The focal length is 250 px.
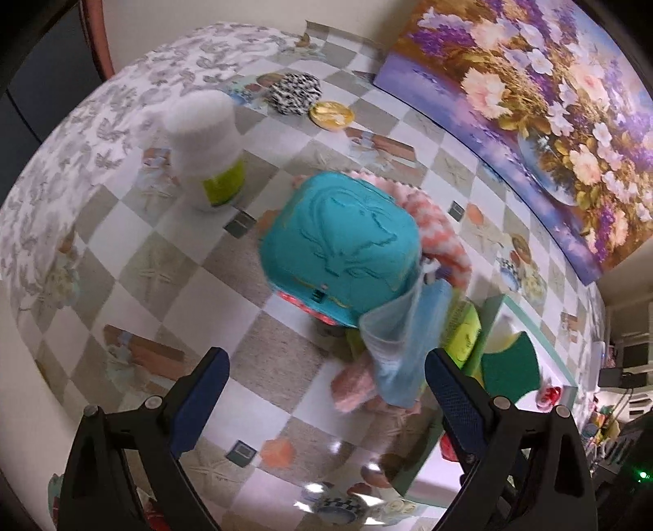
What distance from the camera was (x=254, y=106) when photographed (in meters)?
0.25

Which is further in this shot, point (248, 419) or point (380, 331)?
point (248, 419)

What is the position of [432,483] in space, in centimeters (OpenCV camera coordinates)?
(11.5, 21.6, 18.4)

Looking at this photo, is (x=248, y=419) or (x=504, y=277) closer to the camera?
(x=248, y=419)

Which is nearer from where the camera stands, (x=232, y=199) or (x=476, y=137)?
(x=232, y=199)

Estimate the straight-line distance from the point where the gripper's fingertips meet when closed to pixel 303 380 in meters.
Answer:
0.08

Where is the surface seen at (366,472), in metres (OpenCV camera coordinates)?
(0.038, 0.177, 0.180)

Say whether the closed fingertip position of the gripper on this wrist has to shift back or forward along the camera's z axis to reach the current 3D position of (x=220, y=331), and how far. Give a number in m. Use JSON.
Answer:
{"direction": "forward", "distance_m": 0.057}

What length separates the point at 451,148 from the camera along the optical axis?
0.30 meters

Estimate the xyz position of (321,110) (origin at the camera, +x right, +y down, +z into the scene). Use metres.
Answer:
(-0.004, -0.198, 0.244)

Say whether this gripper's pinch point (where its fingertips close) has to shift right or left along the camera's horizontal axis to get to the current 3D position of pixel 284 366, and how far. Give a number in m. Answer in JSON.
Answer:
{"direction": "left", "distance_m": 0.033}

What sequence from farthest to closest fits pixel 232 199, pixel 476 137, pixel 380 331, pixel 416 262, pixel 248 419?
1. pixel 476 137
2. pixel 232 199
3. pixel 248 419
4. pixel 416 262
5. pixel 380 331

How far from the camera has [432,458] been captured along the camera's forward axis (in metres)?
0.19

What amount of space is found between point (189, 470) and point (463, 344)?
26.9cm

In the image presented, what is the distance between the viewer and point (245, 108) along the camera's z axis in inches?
9.70

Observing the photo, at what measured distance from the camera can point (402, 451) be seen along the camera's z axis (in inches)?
7.49

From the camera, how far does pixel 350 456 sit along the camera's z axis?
0.595ft

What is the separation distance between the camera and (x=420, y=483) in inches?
7.16

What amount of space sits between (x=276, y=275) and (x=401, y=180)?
20.6 cm

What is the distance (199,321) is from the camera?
0.608 ft

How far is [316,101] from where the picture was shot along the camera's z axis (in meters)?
0.24

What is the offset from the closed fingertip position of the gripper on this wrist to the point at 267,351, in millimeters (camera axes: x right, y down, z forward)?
(-46, 22, 61)

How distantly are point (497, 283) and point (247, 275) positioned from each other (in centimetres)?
28.1

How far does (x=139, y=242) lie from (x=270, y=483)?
0.819ft

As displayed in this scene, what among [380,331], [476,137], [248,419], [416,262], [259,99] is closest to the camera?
[380,331]

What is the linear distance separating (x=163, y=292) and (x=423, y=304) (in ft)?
0.66

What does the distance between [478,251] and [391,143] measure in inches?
6.69
